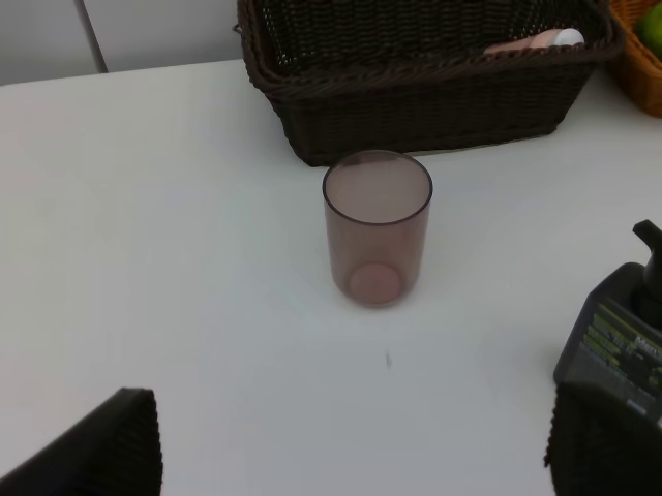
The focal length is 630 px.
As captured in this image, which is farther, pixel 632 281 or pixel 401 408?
pixel 401 408

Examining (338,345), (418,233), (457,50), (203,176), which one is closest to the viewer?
(418,233)

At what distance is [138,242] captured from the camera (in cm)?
50.7

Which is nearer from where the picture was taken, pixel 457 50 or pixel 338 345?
pixel 338 345

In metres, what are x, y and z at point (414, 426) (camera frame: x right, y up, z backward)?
(0.052, -0.114, -0.399)

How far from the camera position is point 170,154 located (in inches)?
22.64

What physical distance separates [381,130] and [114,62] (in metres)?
0.349

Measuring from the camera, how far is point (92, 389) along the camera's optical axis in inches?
16.68

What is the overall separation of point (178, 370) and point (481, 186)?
0.945 ft

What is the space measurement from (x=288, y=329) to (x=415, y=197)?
13.0 cm

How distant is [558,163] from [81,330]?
409mm

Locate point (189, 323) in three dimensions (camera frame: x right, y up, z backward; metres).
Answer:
(-0.102, -0.057, -0.454)

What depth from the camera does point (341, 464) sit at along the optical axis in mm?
384

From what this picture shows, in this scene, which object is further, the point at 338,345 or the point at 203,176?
the point at 203,176

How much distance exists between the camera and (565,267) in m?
0.476

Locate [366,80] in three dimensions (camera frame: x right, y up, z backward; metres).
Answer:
(0.026, 0.122, -0.464)

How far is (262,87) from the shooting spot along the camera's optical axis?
0.477 metres

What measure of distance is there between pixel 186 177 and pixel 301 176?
0.332 ft

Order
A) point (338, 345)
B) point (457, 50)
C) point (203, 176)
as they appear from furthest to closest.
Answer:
point (457, 50) > point (203, 176) > point (338, 345)

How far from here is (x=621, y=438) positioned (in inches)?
3.63

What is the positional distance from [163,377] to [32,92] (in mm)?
377

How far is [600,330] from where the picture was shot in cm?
34.7

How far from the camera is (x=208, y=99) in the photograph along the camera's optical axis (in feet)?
2.053
